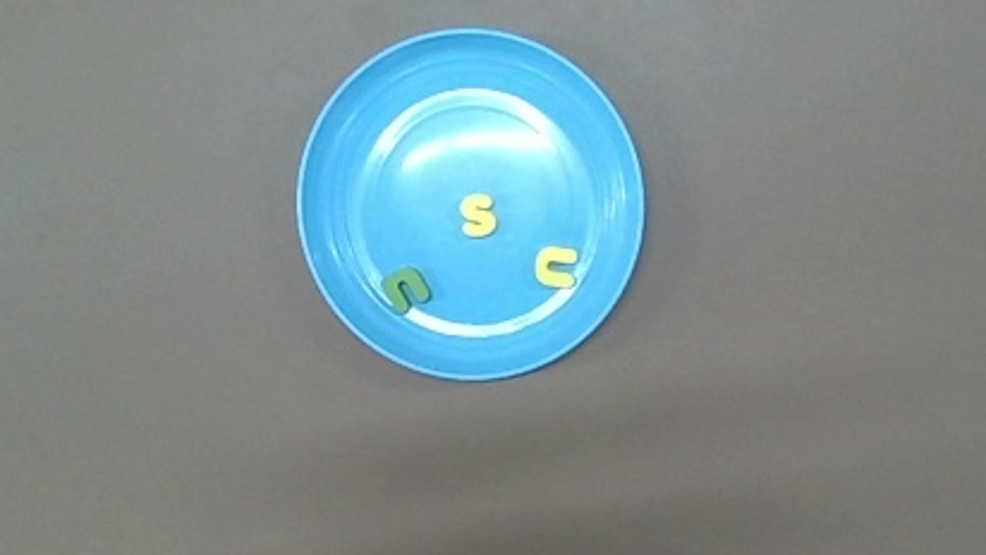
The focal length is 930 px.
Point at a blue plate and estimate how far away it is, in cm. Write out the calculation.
Location: (470, 185)
Edges: (470, 29), (470, 379)
Apparent size = 379 - 29 = 350 px
Real size: about 19.7 cm
Distance = focal length * real size / apparent size = 930 * 19.7 / 350 = 52.3 cm
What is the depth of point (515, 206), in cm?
54.3
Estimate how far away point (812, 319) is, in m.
0.559
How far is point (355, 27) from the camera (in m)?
0.533
